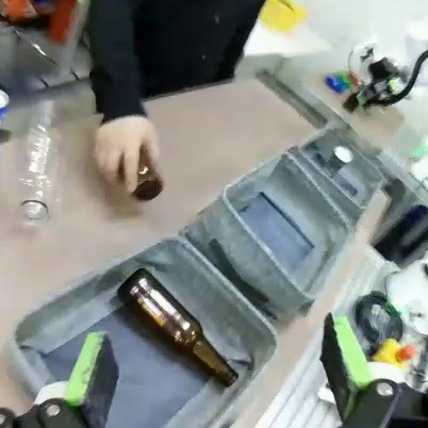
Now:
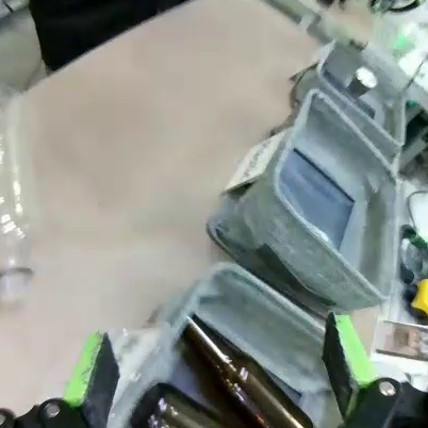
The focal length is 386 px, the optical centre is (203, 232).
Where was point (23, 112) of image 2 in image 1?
[69, 131]
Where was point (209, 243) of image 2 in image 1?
hidden
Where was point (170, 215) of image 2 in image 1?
[154, 216]
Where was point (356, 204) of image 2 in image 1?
[314, 249]
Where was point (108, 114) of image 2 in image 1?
hidden
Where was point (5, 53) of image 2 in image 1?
[65, 114]
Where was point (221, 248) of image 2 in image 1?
hidden
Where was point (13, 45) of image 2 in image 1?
[72, 106]
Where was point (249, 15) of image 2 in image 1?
[262, 103]
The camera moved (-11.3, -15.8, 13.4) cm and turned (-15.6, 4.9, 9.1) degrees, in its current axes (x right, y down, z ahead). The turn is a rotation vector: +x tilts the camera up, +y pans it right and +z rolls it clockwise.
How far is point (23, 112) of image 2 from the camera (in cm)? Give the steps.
In image 1: (69, 131)
Lens distortion: too large to triangulate
Depth by eye ≈ 45.0 cm
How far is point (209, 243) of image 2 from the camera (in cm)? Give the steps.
In image 1: hidden, so can't triangulate
Depth by eye ≈ 47.4 cm
